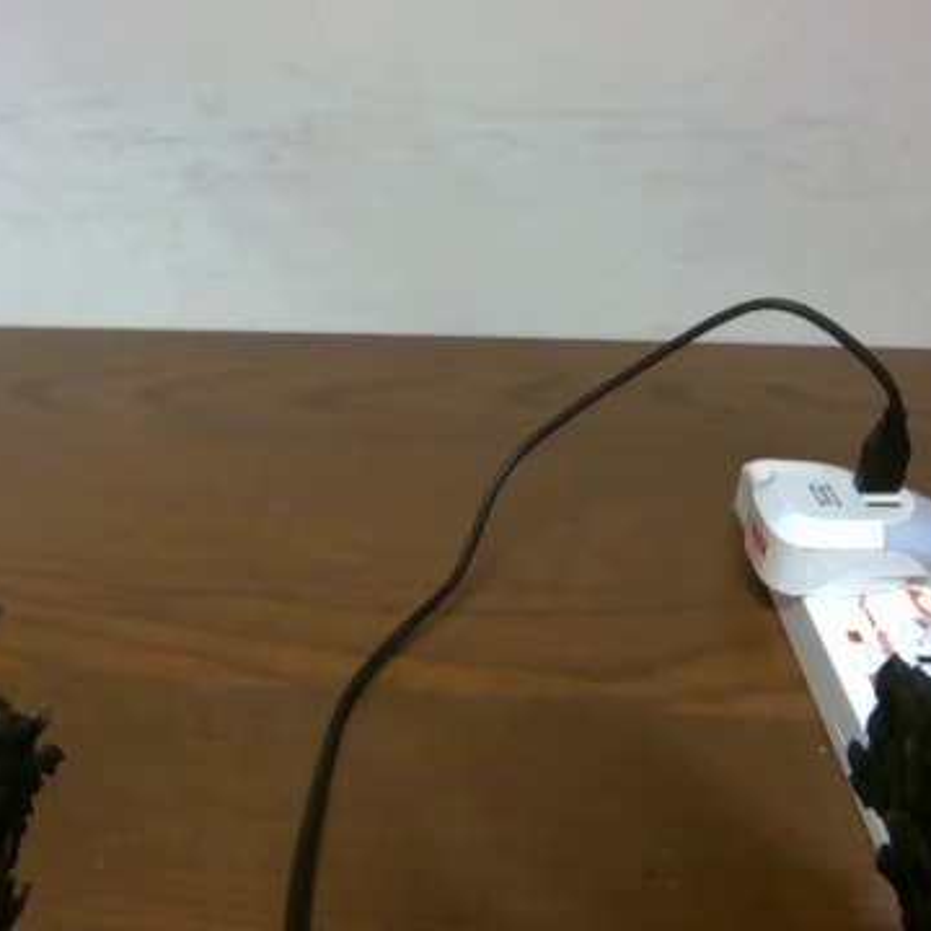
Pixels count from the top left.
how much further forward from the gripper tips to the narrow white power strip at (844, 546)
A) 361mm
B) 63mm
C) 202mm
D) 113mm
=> C
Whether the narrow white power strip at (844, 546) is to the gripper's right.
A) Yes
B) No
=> A
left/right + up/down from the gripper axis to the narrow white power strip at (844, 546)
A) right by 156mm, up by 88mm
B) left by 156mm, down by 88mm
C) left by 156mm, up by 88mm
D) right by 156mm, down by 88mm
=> D
